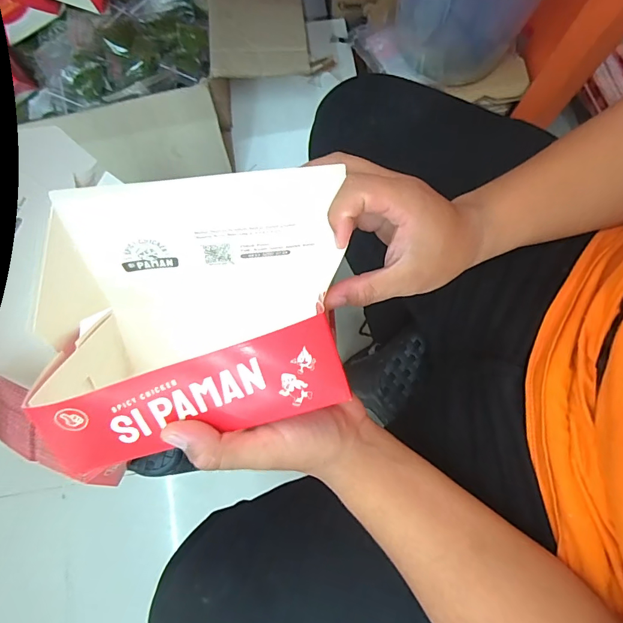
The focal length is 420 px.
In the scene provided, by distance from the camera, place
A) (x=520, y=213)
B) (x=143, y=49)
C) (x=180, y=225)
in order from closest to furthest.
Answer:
(x=180, y=225), (x=520, y=213), (x=143, y=49)

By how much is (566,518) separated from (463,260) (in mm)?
201

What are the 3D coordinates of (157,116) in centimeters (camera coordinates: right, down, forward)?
(-24.7, -31.3, 66.9)

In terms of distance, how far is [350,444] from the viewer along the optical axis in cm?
28.0

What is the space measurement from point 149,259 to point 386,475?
22.1 cm

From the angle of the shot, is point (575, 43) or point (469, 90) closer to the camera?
point (575, 43)

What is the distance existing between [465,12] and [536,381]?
2.143 feet

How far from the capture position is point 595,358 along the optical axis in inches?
11.67

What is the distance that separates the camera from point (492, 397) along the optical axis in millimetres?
354

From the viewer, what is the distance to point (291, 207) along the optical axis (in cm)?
28.0

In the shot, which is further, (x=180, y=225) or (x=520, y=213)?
(x=520, y=213)

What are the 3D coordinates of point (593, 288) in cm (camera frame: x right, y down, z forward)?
(21.8, -1.8, 32.1)

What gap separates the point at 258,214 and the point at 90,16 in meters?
0.644

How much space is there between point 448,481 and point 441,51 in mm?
706

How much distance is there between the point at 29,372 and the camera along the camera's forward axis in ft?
1.272

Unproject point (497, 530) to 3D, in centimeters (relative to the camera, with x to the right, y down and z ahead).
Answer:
(12.8, 15.0, 28.7)

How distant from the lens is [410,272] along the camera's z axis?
29.3 cm

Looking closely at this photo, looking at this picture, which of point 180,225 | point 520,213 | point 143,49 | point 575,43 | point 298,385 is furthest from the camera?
point 143,49

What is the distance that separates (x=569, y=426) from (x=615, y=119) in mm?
232

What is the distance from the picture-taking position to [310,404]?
253 mm

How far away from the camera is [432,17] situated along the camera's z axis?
749 millimetres

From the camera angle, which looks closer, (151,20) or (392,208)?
(392,208)

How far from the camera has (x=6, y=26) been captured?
688 millimetres
